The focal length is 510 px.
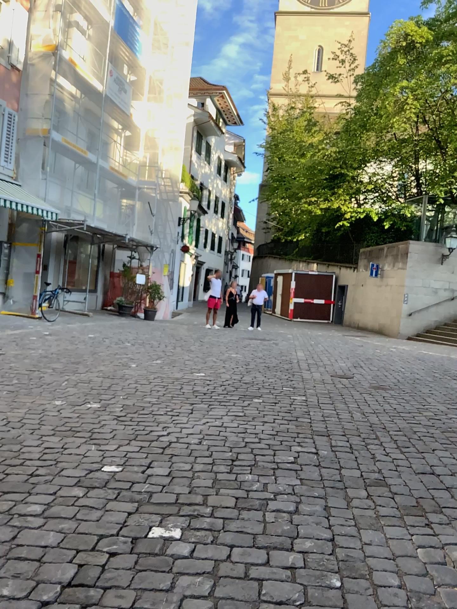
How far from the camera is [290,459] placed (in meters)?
3.59

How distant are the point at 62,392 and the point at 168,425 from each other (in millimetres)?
1343

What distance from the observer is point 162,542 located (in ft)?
7.64

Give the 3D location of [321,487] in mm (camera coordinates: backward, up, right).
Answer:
(-3104, -1156, 570)

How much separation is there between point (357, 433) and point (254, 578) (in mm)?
2457

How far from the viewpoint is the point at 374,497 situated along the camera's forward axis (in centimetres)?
303

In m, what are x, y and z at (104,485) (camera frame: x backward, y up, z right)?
(-2.92, -1.07, -0.70)

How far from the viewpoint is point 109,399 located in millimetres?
4789

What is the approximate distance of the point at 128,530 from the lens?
2.42 meters

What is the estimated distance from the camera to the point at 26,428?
3.85 m

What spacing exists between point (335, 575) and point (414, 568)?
39 cm

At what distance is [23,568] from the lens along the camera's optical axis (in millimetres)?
2057

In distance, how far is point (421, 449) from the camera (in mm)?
4008

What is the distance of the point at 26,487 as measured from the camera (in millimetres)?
2826

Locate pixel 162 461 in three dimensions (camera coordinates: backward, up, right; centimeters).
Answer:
(-336, -108, -43)
